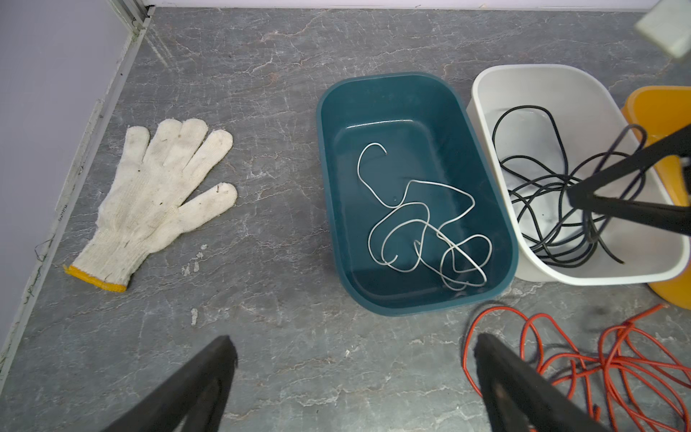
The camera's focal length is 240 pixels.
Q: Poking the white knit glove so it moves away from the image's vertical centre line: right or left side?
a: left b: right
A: b
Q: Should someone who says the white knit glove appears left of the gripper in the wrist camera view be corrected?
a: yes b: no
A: b
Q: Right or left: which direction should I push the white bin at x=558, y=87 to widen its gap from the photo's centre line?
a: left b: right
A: b
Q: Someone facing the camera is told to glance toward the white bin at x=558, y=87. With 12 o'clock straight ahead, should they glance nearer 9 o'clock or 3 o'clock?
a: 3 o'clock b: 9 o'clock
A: b
